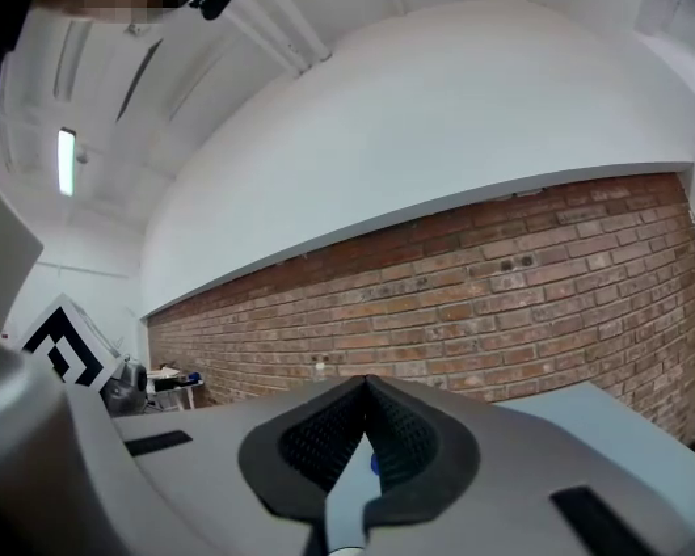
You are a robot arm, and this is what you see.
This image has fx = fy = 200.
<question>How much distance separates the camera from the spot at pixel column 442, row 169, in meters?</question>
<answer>0.538 m.</answer>
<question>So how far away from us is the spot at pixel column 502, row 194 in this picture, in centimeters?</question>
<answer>51.5 cm.</answer>
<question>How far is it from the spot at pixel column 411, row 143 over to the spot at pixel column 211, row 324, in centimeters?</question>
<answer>162.2 cm.</answer>
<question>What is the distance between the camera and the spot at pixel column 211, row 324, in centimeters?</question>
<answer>130.1 cm.</answer>
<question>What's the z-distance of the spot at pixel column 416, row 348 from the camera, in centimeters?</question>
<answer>65.1 cm.</answer>
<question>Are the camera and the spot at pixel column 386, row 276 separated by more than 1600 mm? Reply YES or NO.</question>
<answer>NO.</answer>
